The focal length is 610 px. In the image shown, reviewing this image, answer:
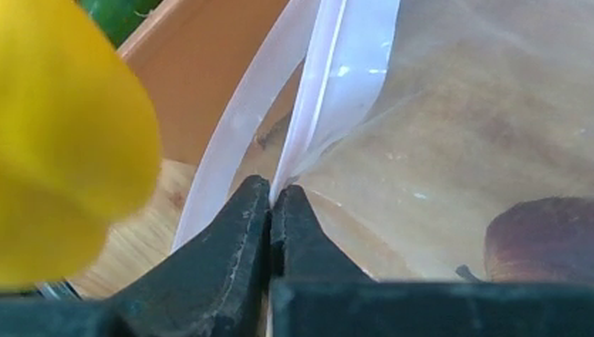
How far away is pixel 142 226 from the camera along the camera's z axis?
49.2cm

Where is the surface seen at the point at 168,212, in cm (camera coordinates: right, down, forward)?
(-10.1, 3.4, 48.1)

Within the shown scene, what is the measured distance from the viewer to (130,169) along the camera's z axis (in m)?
0.142

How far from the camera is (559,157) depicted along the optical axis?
33.4cm

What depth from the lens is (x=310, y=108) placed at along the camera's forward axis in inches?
4.97

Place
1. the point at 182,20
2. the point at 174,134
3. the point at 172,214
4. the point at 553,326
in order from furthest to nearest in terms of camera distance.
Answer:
the point at 172,214 > the point at 174,134 > the point at 182,20 > the point at 553,326

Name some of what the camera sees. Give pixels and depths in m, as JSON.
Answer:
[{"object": "whitish zipper", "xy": [347, 23], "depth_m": 0.131}]

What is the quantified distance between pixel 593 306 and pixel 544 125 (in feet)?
1.086

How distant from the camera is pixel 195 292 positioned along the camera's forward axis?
8.1 cm

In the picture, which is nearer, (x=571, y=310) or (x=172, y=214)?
(x=571, y=310)

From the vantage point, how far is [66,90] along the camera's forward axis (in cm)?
12.0

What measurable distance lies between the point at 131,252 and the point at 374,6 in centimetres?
40.4

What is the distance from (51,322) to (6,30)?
0.092 meters

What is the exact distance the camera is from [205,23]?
0.299 metres

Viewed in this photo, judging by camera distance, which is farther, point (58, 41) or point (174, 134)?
point (174, 134)

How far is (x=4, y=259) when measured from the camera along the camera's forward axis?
12.8 centimetres

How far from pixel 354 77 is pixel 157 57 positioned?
19.3 centimetres

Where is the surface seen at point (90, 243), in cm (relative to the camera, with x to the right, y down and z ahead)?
(-4.8, 1.7, 14.4)
